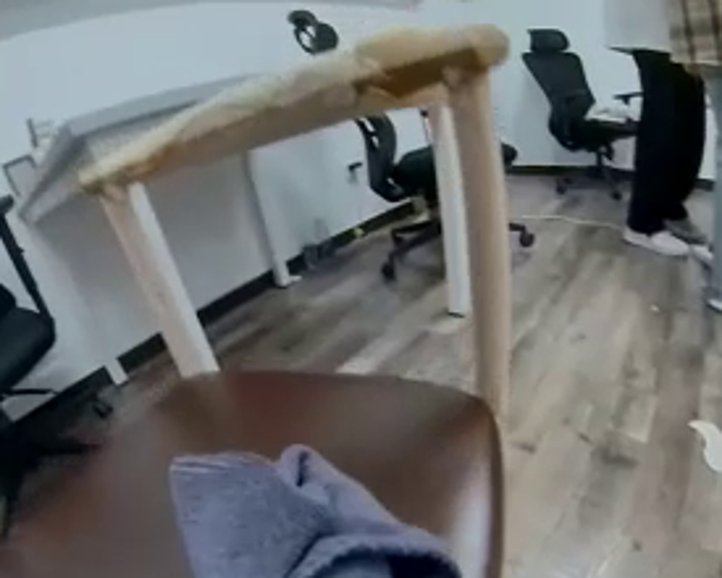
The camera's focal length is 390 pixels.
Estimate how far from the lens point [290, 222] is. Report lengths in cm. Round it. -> Roughly 198 centimetres from the viewpoint.
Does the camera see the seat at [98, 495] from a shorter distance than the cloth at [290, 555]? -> No.
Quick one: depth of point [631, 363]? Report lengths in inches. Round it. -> Looks like 39 inches.
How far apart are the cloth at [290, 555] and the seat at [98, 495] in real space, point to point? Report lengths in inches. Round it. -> roughly 12 inches
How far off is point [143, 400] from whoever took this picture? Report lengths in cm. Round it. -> 117 centimetres from the camera.
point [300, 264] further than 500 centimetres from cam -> No.
